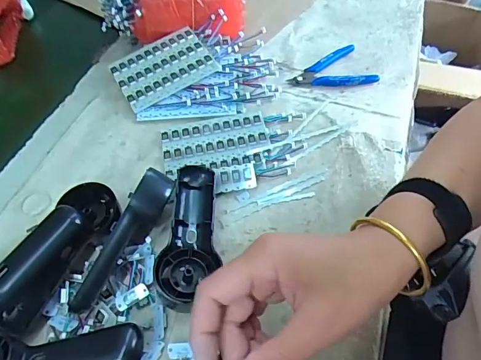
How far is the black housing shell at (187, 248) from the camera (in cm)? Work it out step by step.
Edge pixels: (211, 170), (175, 310)
Real span across the line of sight ≈ 14.3 cm
Span in the image = √((211 - 175)² + (310 - 170)²) = 145 px
Focal length ≈ 400 px
Depth = focal length · real span / span in the image = 400 · 14.3 / 145 = 39.4 cm
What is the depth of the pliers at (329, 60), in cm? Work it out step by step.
Edge pixels: (290, 83), (378, 75)
Real span across the line of sight ≈ 12.2 cm
Span in the image = √((378 - 290)² + (83 - 75)²) = 88 px
Depth = focal length · real span / span in the image = 400 · 12.2 / 88 = 55.5 cm
